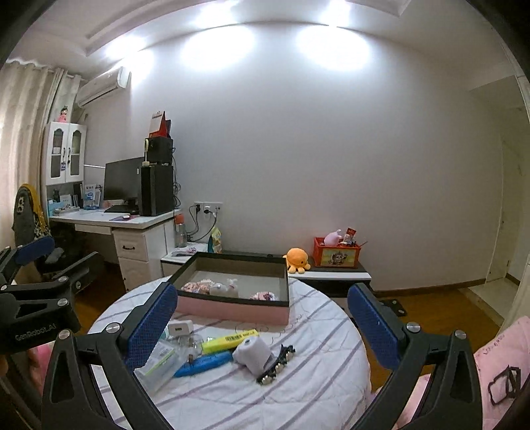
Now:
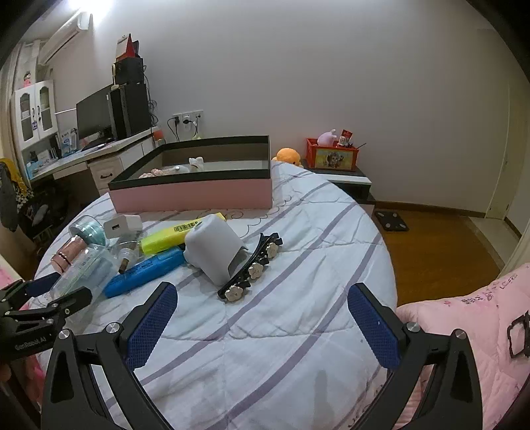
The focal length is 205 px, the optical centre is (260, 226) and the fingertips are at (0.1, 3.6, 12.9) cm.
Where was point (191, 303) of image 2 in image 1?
[239, 384]
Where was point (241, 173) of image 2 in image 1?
[269, 303]
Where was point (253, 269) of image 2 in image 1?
[278, 367]
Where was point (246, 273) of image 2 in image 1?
[274, 369]
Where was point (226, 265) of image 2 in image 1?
[262, 365]
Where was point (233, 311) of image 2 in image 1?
[266, 389]
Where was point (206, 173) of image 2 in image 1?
[245, 300]
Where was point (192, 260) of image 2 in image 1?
[240, 361]
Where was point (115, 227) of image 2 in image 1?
[177, 329]
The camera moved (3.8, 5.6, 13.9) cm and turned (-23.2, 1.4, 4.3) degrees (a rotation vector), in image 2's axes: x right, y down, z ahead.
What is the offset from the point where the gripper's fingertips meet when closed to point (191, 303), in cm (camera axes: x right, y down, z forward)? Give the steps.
Same point in image 1: (239, 384)
Lens distortion: too large to triangulate
Depth by eye ≈ 16.6 cm
Right of the camera ≈ -6.2 cm
Down from the camera ≈ 6.8 cm
From the fingertips = (right, down, depth) - fingertips = (-6.2, 6.8, 16.6) - (0.1, 3.6, 12.9) = (-6.3, 3.2, 3.7) cm
Between the fingers? no
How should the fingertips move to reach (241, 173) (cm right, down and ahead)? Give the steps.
Same point in image 1: (269, 303)
Lens distortion: too large to triangulate
Depth by eye ≈ 26.2 cm
Right of the camera ≈ -2.5 cm
Down from the camera ≈ -7.0 cm
From the fingertips = (right, down, depth) - fingertips = (-2.5, -7.0, 26.2) - (0.1, 3.6, 12.9) = (-2.6, -10.6, 13.3) cm
Between the fingers? no
